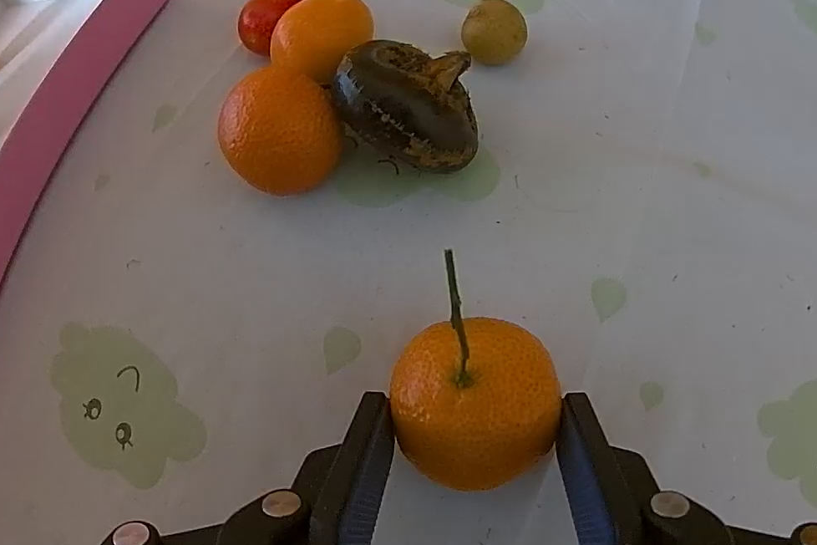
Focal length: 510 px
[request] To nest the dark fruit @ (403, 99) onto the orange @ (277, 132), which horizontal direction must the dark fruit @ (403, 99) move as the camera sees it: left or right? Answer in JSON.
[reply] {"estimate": "left"}
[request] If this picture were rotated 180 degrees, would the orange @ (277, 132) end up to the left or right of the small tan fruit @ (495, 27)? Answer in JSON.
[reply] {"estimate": "right"}
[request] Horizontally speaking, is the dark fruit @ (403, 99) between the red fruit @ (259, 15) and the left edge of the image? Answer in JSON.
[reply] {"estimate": "no"}
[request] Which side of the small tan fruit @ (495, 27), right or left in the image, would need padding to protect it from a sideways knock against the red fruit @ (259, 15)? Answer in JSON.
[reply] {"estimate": "left"}
